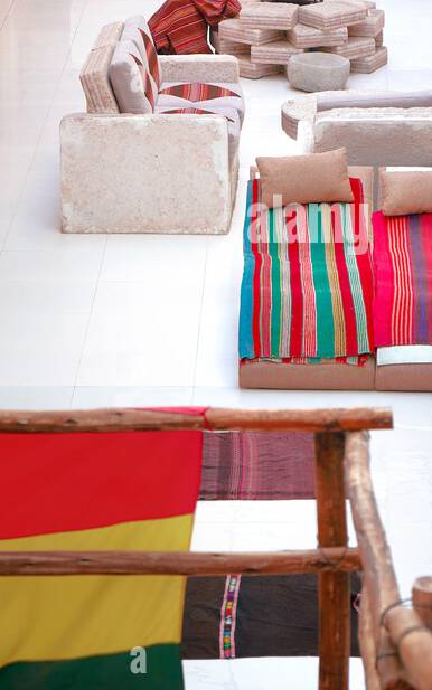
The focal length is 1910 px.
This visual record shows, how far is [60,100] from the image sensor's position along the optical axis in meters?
13.0

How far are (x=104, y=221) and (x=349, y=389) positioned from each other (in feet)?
7.69

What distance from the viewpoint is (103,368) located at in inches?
352

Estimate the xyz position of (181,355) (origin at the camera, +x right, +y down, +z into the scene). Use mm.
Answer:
(-162, 48, 9127)

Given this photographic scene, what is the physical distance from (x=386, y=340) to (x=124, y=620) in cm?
432

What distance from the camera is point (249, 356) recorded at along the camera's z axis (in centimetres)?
877

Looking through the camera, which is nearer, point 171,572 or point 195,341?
point 171,572

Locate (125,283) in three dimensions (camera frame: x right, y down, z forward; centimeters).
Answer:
(-47, -32, 997)

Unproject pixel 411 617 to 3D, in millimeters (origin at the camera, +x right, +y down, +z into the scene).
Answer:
(331, 462, 3235)

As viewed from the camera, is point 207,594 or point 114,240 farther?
point 114,240

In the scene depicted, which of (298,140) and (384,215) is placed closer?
(384,215)

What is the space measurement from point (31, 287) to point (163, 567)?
557cm

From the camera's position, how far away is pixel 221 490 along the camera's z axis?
7909 millimetres

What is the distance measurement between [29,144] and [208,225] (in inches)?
79.1

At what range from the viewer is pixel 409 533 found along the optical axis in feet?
24.6

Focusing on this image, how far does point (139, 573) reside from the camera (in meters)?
4.45

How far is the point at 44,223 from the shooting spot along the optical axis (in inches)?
425

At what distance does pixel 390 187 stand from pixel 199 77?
122 inches

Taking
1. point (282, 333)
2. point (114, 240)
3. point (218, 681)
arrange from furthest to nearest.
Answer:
1. point (114, 240)
2. point (282, 333)
3. point (218, 681)

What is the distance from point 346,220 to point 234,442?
1.59 meters

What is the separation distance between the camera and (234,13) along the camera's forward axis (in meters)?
13.8

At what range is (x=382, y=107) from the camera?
11.2 metres

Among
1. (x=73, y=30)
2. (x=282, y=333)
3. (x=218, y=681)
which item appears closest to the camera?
(x=218, y=681)
